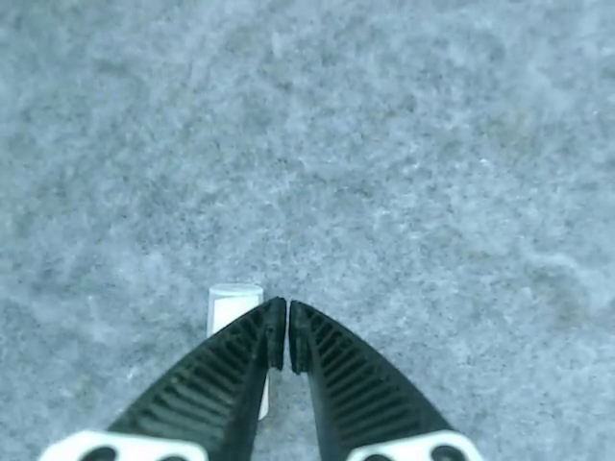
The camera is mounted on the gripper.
> For this image, determine the depth of pixel 178,339.
(1) 26.0 centimeters
(2) 15.1 centimeters
(3) 44.8 centimeters
(4) 8.8 centimeters
(2) 15.1 centimeters
> Please estimate how far pixel 237,181 lies from pixel 178,339.
(1) 5.9 centimeters
(2) 4.2 centimeters
(1) 5.9 centimeters
> What's the depth of pixel 322,134 in this frame?
(1) 13.8 centimeters
(2) 26.4 centimeters
(1) 13.8 centimeters
> I'd like the distance from the camera to pixel 237,181.
(1) 7.6 centimeters
(2) 14.3 centimeters
(3) 26.8 centimeters
(2) 14.3 centimeters
> please estimate depth for pixel 444,351
(1) 8.2 centimeters
(2) 14.3 centimeters
(2) 14.3 centimeters
> Estimate the distance from the camera to pixel 454,166.
(1) 13.6 centimeters
(2) 28.1 centimeters
(1) 13.6 centimeters
